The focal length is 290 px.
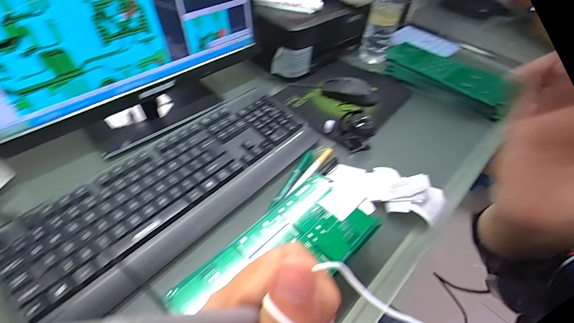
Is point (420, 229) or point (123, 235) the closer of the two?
point (123, 235)

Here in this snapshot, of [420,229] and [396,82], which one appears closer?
[420,229]

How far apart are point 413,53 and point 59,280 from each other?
69.8cm

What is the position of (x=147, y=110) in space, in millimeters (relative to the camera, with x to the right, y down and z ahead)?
(-272, -98, 565)

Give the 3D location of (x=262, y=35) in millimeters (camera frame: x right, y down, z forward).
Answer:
(-50, -253, 585)

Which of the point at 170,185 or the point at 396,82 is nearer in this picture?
the point at 170,185

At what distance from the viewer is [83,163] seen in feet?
1.508

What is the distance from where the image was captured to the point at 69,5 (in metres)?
0.348

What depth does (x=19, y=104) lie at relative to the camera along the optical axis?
0.360 metres

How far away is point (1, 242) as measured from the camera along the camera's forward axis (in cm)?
32.0

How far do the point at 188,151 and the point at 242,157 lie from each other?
8.0 centimetres

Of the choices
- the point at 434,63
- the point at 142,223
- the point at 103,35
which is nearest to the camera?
the point at 142,223

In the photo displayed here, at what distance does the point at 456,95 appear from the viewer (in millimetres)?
565

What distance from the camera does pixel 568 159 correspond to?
18.0cm

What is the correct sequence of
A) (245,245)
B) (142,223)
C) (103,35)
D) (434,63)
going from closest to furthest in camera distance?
(245,245) → (142,223) → (103,35) → (434,63)

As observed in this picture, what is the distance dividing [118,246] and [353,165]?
350mm

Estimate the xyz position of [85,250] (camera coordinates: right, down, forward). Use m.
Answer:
(-0.224, 0.099, 0.323)

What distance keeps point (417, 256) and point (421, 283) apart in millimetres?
188

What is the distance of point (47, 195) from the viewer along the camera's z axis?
16.49 inches

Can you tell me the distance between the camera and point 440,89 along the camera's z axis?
584 millimetres

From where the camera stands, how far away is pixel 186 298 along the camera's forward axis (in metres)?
0.278

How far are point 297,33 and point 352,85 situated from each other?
0.147 metres

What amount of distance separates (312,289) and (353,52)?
70.1 centimetres
